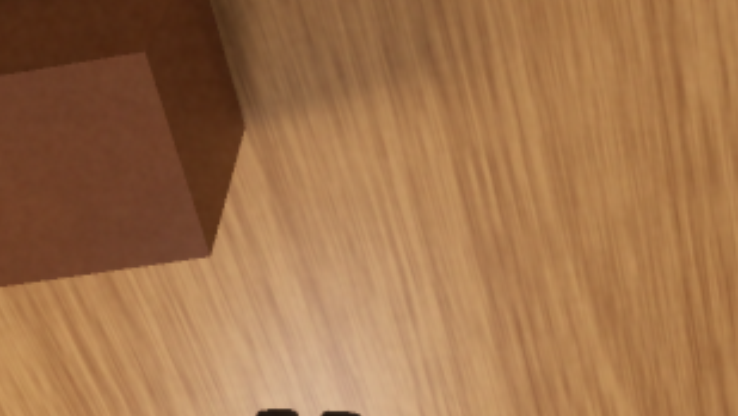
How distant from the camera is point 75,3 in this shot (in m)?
0.228

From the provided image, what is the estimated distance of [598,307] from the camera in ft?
0.961

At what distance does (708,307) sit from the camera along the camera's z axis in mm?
292

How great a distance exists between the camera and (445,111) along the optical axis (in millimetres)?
263

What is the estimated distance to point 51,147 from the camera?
0.686 ft

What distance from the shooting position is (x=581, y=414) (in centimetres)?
31.3

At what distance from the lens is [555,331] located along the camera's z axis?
298 millimetres

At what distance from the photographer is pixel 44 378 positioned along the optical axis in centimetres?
31.2
